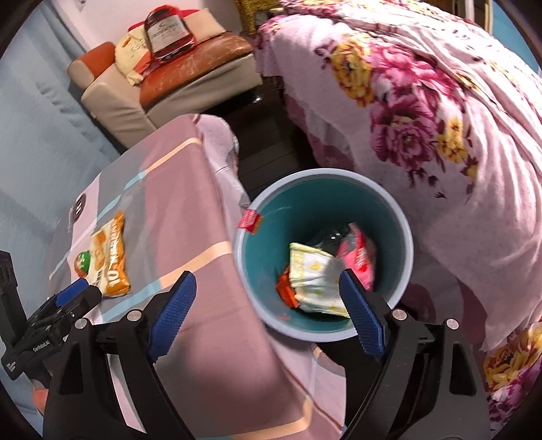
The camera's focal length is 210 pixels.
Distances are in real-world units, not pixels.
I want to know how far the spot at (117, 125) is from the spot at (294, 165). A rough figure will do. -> 966 mm
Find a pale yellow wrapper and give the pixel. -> (314, 281)
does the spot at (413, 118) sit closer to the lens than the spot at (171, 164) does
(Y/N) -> Y
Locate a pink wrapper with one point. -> (359, 258)
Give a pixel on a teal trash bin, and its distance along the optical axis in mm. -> (271, 233), 350 mm
